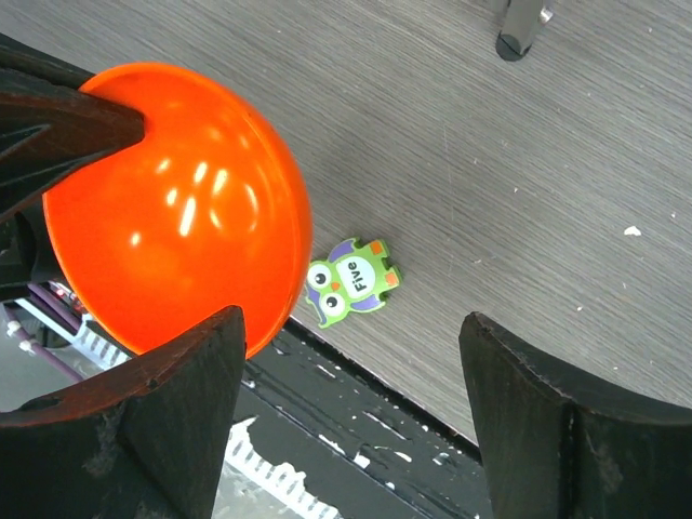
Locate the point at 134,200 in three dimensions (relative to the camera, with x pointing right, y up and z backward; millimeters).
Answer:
(-88, 25, -198)

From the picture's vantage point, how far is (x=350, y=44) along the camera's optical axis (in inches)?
13.38

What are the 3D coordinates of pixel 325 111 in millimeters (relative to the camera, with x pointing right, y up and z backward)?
(-14, 109, -348)

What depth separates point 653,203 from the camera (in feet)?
1.01

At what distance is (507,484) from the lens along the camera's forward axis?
0.10 m

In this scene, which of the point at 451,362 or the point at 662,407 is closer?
the point at 662,407

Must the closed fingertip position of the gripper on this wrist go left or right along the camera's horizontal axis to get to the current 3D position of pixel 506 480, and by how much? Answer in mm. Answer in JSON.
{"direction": "right", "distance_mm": 34}

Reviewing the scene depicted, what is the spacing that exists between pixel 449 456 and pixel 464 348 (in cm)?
24.6

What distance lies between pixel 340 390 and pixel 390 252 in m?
0.12

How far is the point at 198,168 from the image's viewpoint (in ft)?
0.64

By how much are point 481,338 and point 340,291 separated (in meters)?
0.22

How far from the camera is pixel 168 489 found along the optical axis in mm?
90

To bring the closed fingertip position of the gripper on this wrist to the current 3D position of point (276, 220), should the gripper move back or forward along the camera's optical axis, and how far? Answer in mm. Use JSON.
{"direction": "forward", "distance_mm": 38}

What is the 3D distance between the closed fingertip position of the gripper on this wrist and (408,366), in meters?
0.22

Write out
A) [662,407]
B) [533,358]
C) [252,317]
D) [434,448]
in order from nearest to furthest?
1. [662,407]
2. [533,358]
3. [252,317]
4. [434,448]

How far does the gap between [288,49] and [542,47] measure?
18.0 centimetres

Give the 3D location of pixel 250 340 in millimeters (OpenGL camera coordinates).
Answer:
(-35, -30, -172)

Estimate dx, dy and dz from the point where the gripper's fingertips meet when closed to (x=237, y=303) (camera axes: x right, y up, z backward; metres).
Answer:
(-0.046, 0.002, -0.045)

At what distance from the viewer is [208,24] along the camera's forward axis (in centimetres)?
36.1

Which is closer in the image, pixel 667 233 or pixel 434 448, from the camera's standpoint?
pixel 667 233

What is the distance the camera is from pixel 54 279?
365mm

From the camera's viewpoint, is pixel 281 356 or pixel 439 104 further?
pixel 281 356

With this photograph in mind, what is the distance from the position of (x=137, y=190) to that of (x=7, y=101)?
0.06 m

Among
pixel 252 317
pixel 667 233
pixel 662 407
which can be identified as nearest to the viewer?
pixel 662 407

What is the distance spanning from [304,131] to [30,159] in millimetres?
213

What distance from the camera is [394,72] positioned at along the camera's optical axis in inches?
13.20

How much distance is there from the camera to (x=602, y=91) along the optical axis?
1.007ft
